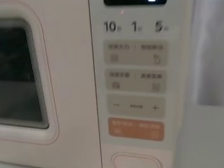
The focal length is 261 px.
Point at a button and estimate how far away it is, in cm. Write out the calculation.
Pixel: (134, 163)
Edges: (111, 161), (161, 167)
Size in pixels = sqrt((161 - 111)^2 + (167 - 161)^2) = 50 px
True size: about 5.8 cm
Distance = focal length * true size / size in pixels = 261 * 5.8 / 50 = 30.3 cm
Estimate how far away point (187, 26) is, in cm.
23.2
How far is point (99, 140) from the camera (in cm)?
29.3
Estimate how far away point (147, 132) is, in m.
0.270
